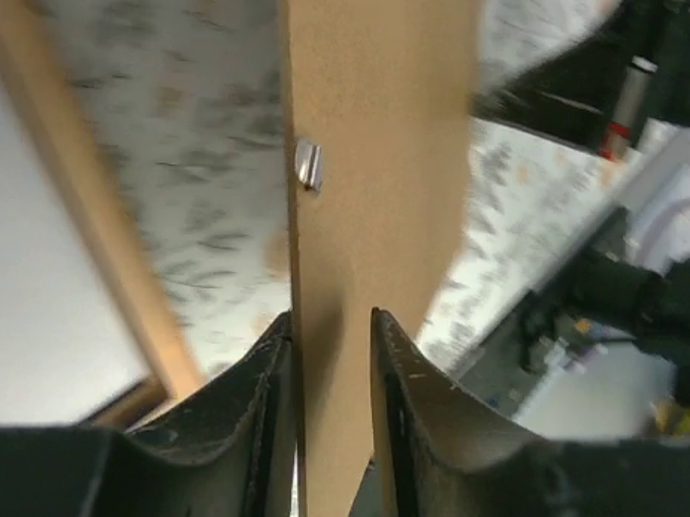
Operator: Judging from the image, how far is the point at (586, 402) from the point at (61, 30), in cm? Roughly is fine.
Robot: About 65 cm, straight-line.
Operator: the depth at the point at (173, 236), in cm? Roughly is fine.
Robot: Its depth is about 26 cm.
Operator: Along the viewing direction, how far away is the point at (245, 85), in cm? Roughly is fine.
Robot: The point at (245, 85) sits about 26 cm away.
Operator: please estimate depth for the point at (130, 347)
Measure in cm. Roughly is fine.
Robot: 26 cm from the camera.
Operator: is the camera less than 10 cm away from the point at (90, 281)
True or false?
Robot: False.
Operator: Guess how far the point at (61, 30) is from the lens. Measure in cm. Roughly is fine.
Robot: The point at (61, 30) sits about 20 cm away.
